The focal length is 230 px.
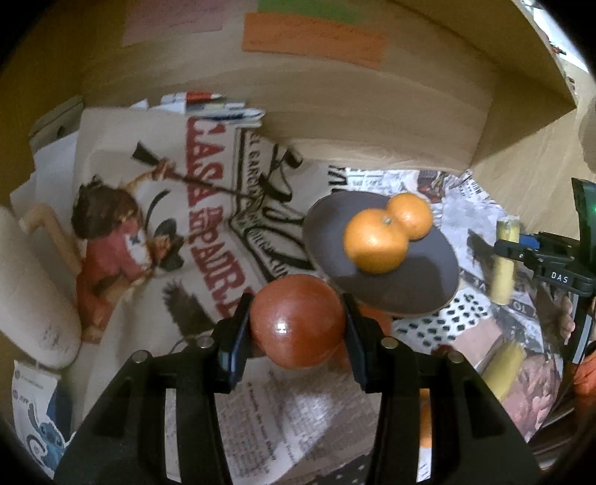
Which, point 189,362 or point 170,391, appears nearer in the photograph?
point 189,362

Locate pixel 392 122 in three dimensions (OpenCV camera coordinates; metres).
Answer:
(0.164, -0.204, 0.336)

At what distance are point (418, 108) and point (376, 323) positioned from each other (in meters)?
0.40

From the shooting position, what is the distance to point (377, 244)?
0.19 meters

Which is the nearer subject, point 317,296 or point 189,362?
point 189,362

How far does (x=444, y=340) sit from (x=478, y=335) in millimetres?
52

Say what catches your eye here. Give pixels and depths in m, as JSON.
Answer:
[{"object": "red fruit", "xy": [297, 321], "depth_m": 0.090}, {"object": "newspaper", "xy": [260, 417], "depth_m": 0.118}]

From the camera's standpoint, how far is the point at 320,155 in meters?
0.36

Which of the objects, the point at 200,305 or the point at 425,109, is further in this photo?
the point at 425,109

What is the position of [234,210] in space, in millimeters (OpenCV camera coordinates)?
(-70, -33, 244)

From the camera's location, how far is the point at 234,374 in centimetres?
6.8

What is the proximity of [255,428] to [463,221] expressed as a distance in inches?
17.38

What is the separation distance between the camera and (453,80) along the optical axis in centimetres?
27.7

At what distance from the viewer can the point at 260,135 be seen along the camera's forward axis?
12.33 inches

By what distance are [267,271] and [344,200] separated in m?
0.15

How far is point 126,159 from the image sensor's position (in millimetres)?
155

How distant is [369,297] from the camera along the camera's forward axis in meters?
0.20

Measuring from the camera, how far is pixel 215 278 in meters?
0.20
